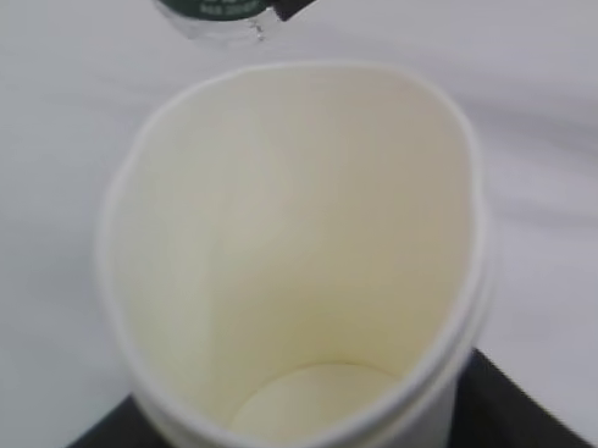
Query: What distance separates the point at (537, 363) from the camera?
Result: About 234 millimeters.
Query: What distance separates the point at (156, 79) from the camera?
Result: About 366 millimeters.
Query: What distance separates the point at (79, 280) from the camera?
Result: About 241 millimeters.
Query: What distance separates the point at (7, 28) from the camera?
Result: About 388 millimeters.
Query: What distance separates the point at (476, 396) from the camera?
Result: About 93 millimeters.
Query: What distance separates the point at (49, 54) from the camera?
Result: About 370 millimeters.
